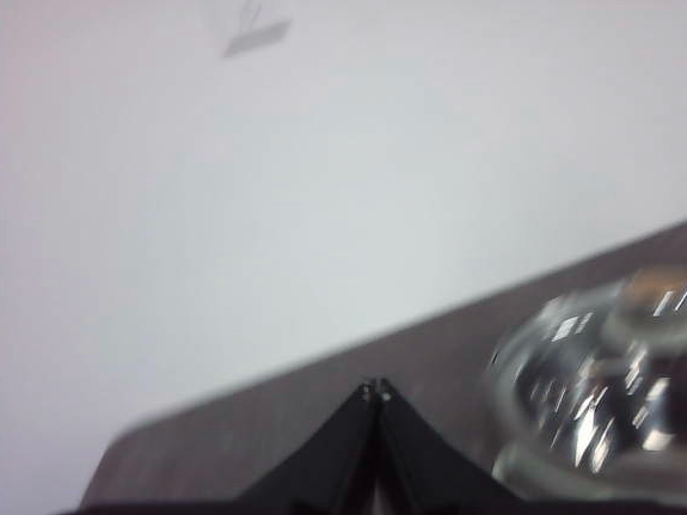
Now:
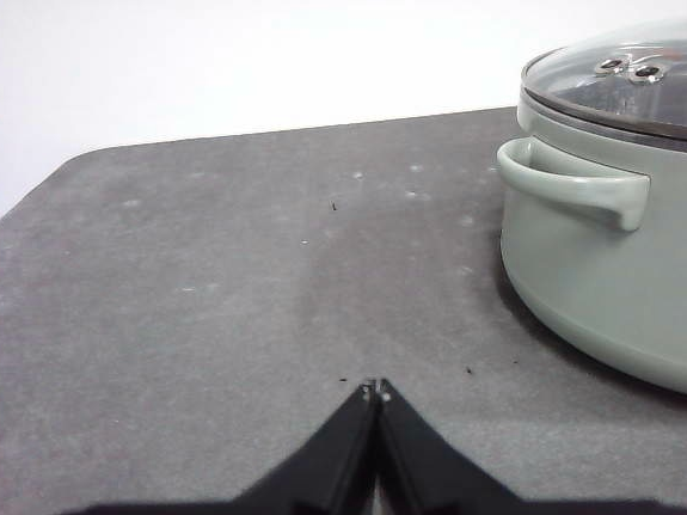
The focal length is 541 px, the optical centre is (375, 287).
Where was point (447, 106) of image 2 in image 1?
[423, 309]
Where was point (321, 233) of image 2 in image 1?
hidden
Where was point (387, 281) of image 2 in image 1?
out of view
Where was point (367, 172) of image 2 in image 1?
hidden
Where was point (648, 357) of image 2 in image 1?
out of view
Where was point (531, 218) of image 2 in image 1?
hidden
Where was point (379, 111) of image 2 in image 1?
[366, 329]
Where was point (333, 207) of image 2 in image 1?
hidden
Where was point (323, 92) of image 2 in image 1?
[315, 328]
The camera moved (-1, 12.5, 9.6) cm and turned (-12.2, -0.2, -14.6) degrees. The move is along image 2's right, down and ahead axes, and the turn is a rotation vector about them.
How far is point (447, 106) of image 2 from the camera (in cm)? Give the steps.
Match in image 1: (423, 309)
Lens distortion: small
Without the rotation = (423, 309) rotated by (12.2, 0.2, 14.6) degrees = (433, 206)
Disparity in y = 206 - 106 = 100 px
Pixels from centre = 206 - 287 = -81 px
Depth = (focal length * move down - pixels from centre * move ahead) / disparity = (541 * 12.5 - (-81) * 9.6) / 100 = (6762.5 - (-777.6)) / 100 = 7540.1 / 100 = 75.4 cm
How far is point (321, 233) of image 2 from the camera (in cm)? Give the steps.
Match in image 1: hidden, so can't triangulate
Depth by eye ≈ 47.1 cm
